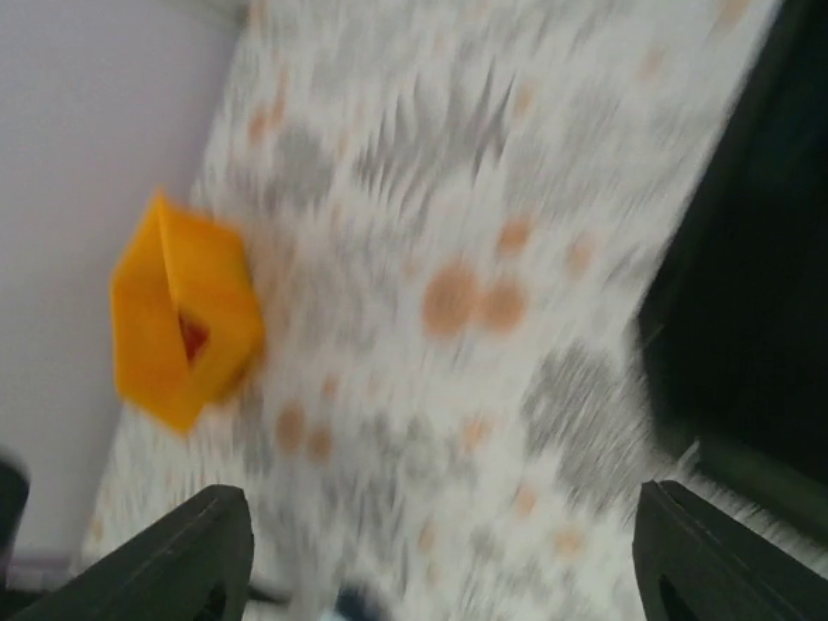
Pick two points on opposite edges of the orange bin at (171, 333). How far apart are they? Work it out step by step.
Physical size ≈ 17.1 cm
Opposite edges: (138, 402), (232, 229)
Size in pixels = √((232 - 138)² + (402 - 229)²) = 197 px
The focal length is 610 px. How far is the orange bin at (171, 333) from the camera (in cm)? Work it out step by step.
Depth = focal length · physical size / size in pixels = 610 · 17.1 / 197 = 52.9 cm
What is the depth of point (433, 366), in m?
0.349
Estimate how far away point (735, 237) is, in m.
0.180
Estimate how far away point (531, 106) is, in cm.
34.0
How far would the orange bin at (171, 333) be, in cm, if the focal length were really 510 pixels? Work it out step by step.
Depth = focal length · physical size / size in pixels = 510 · 17.1 / 197 = 44.3 cm
